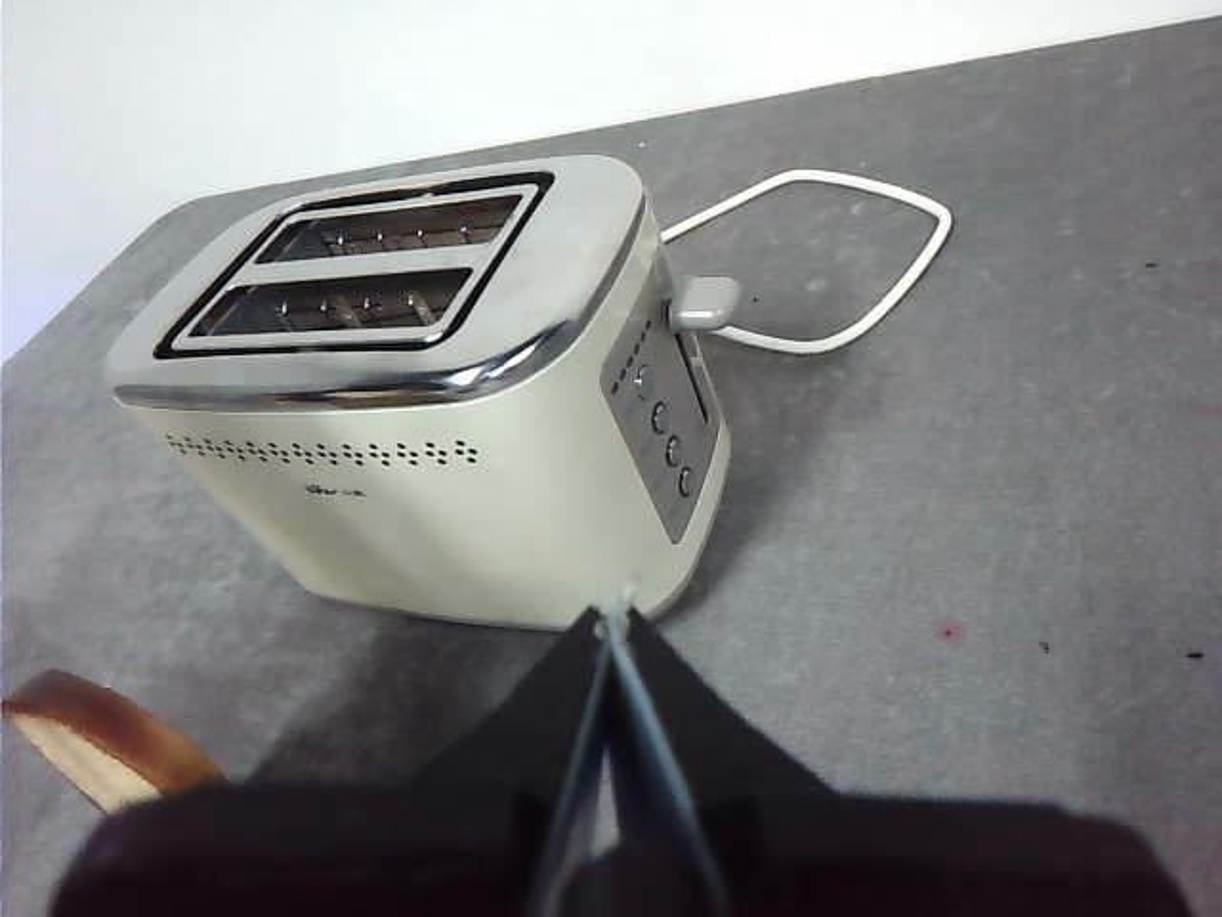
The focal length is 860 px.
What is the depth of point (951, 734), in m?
0.343
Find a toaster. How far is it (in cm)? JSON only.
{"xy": [411, 409], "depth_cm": 30.8}
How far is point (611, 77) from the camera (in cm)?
80.2
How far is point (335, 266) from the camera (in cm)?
38.0
